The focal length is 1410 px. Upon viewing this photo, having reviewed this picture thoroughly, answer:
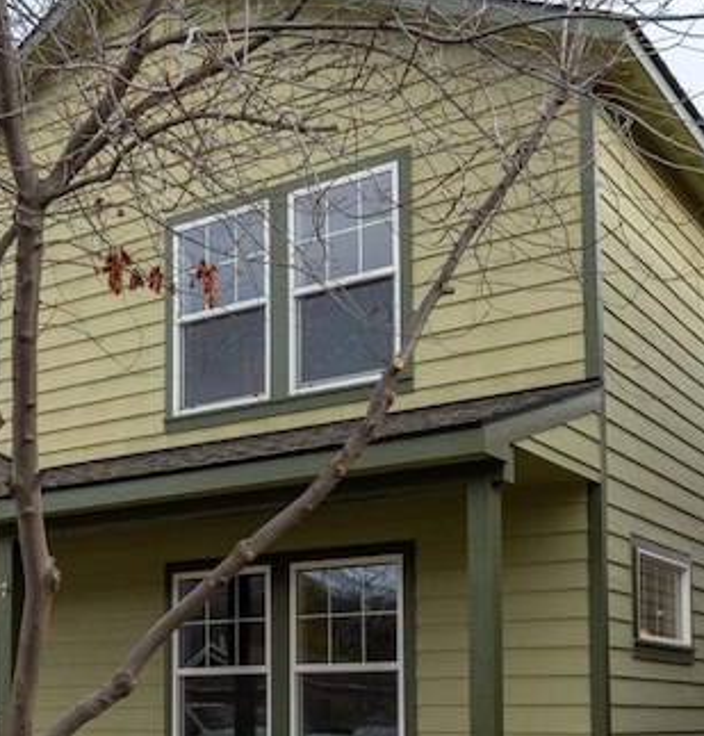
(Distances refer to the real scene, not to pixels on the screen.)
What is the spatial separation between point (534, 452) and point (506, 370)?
119 centimetres

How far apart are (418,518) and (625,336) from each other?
5.77 ft

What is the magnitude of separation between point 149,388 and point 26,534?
5.52 meters

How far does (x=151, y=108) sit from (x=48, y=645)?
20.8ft

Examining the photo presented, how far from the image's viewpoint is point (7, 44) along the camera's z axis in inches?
194

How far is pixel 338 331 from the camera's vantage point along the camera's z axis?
9.57 m

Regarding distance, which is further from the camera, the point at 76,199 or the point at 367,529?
the point at 367,529

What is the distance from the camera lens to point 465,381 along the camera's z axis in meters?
9.00

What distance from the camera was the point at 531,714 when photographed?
27.3 ft

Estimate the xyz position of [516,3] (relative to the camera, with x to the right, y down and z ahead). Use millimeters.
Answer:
(624, -1398, 5571)

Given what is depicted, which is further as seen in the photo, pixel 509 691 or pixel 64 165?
pixel 509 691

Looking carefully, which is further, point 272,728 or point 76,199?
point 272,728

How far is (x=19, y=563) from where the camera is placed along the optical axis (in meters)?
9.31

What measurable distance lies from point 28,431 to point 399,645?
14.3 feet

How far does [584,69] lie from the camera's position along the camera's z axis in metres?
7.81

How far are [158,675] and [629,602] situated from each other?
134 inches

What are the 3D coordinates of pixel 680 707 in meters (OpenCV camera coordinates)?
(2.21, 2.29, 9.60)

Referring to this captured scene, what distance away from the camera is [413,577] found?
8.93 meters

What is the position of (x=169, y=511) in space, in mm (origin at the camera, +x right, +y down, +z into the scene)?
(-1160, 914, 8876)

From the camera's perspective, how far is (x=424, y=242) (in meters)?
9.22

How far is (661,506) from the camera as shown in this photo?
31.7 feet
